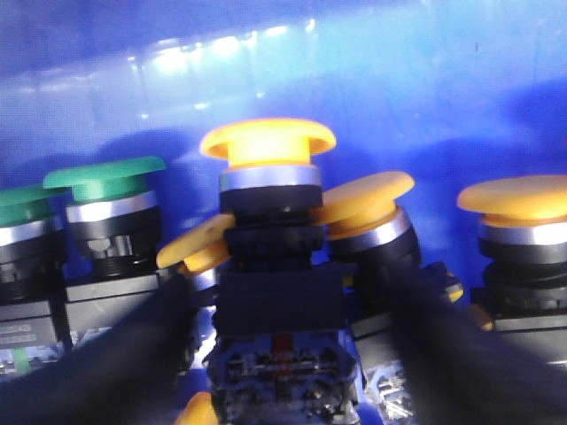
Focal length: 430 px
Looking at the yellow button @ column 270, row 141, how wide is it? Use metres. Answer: 0.012 m
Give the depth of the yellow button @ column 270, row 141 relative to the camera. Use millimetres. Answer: 112 mm
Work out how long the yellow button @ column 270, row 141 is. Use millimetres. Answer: 37 mm
